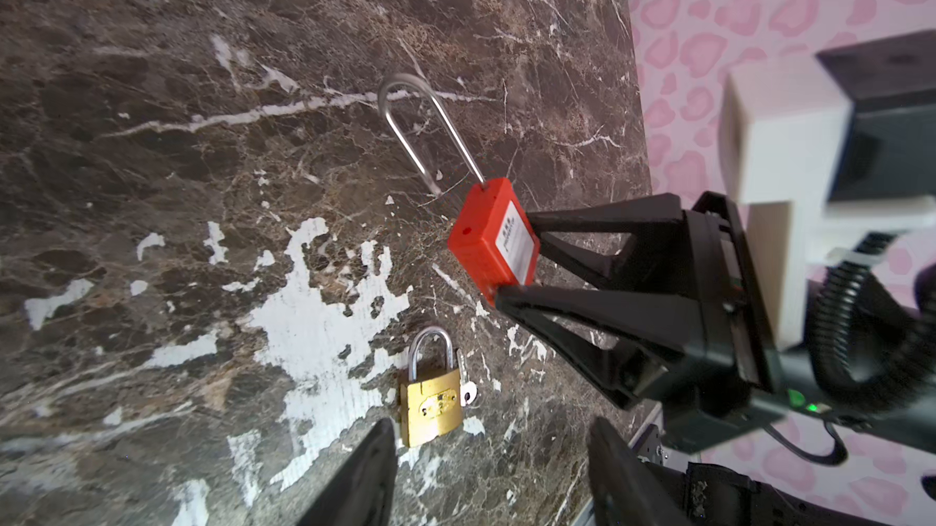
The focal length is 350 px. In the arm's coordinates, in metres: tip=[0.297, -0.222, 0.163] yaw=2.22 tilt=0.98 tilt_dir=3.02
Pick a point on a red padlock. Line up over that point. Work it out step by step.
Red padlock: pixel (491, 242)
Where the gripper would land: (284, 368)
Offset right in the picture ~ 0.034 m
Offset up in the picture ~ 0.057 m
Picture right, in the arm's axes = (cos(yaw), sin(yaw)) = (cos(2.22), sin(2.22)) = (-0.605, 0.797)
Picture up, in the arm's axes = (-sin(yaw), cos(yaw)) = (-0.797, -0.605)
Move = offset right * picture right + offset up * picture up = 0.034 * (-0.605, 0.797) + 0.057 * (-0.797, -0.605) = (-0.066, -0.007) m
New position = tip + move = (0.297, -0.222) + (-0.066, -0.007) = (0.231, -0.229) m
Distance to move = sqrt((-0.066)**2 + (-0.007)**2) = 0.066 m
Lined up already (within 0.02 m)? 0.066 >= 0.02, so no
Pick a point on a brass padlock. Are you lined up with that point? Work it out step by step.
Brass padlock: pixel (431, 403)
Where the gripper would land: (284, 368)
Offset right in the picture ~ 0.090 m
Offset up in the picture ~ -0.032 m
Picture right, in the arm's axes = (cos(yaw), sin(yaw)) = (cos(2.22), sin(2.22)) = (-0.605, 0.797)
Picture up, in the arm's axes = (-sin(yaw), cos(yaw)) = (-0.797, -0.605)
Move = offset right * picture right + offset up * picture up = 0.090 * (-0.605, 0.797) + (-0.032) * (-0.797, -0.605) = (-0.029, 0.091) m
New position = tip + move = (0.297, -0.222) + (-0.029, 0.091) = (0.268, -0.131) m
Distance to move = sqrt((-0.029)**2 + 0.091**2) = 0.096 m
Lined up (within 0.02 m)? 0.096 >= 0.02, so no
